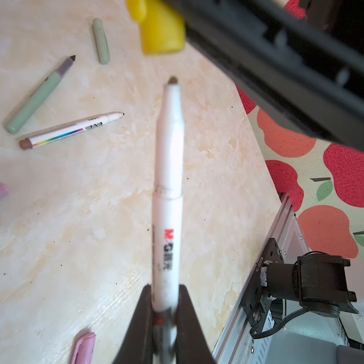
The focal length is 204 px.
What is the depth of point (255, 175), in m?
0.527
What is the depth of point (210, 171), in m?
0.398
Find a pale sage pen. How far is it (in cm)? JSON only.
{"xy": [36, 100], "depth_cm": 20.9}
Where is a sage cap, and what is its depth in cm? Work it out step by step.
Pixel: (101, 41)
Opposite edges: (96, 18), (105, 64)
Size in the image = √((105 − 96)² + (64 − 18)²) = 47 px
Physical size ≈ 6.0 cm
Distance = focal length × physical size ÷ size in the image = 204 × 6.0 ÷ 47 = 26.0 cm
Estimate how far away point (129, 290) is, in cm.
23.8
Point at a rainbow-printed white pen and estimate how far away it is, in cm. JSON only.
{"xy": [71, 129], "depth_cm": 22.5}
